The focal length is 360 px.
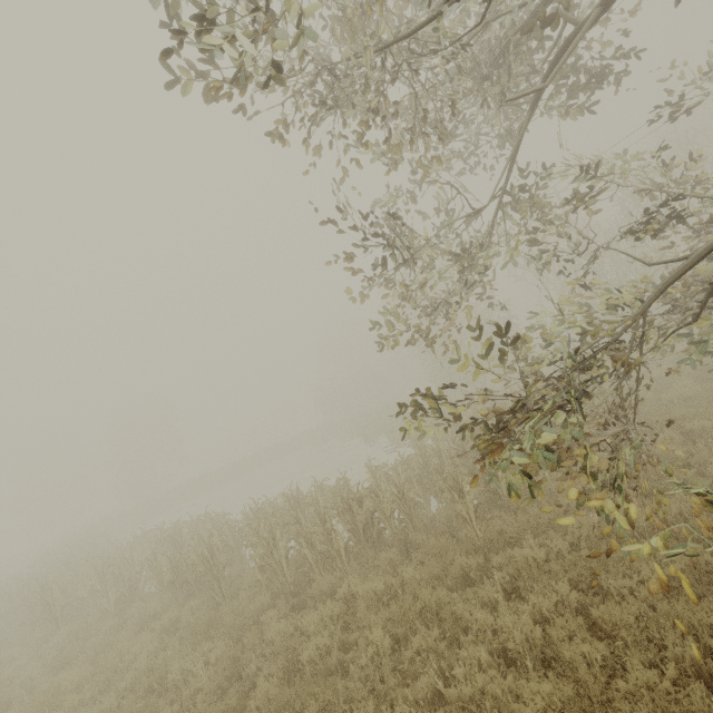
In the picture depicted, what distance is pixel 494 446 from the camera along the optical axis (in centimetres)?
396

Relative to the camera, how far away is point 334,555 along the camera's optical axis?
320 inches

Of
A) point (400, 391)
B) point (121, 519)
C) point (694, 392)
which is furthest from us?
point (400, 391)

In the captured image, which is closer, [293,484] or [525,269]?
[525,269]

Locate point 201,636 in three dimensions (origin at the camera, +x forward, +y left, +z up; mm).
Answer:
(7957, 3469, -6254)

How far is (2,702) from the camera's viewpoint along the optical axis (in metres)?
8.54

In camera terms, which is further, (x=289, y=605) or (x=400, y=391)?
(x=400, y=391)

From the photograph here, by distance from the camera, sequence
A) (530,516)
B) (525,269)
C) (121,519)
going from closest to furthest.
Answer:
(530,516), (525,269), (121,519)

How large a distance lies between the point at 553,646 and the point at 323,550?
5773 millimetres

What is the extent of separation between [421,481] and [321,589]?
4.35 meters

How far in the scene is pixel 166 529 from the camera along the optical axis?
16016mm

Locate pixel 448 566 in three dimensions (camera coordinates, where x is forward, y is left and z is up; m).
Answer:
(7.00, -1.80, -4.12)

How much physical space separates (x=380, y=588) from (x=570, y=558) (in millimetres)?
3337

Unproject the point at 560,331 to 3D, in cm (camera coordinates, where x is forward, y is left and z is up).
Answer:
(468, -268, 33)

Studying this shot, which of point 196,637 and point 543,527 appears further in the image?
point 196,637

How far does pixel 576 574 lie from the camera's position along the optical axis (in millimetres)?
5156
